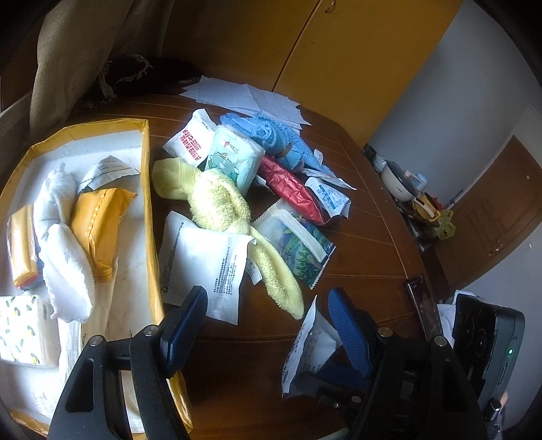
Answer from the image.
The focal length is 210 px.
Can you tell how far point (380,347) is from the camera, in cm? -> Measured from the camera, point (380,347) is 6.7 centimeters away.
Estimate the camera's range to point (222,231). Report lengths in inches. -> Looking through the camera, point (222,231) is about 6.7 inches away.
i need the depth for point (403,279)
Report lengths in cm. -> The depth of point (403,279) is 28.4 centimeters.
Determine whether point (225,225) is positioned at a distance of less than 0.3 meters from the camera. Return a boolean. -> True
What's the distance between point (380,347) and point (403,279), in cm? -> The direct distance between point (380,347) and point (403,279) works out to 28.2 centimeters.
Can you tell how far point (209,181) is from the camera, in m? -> The range from the camera to point (209,181) is 0.174 meters.
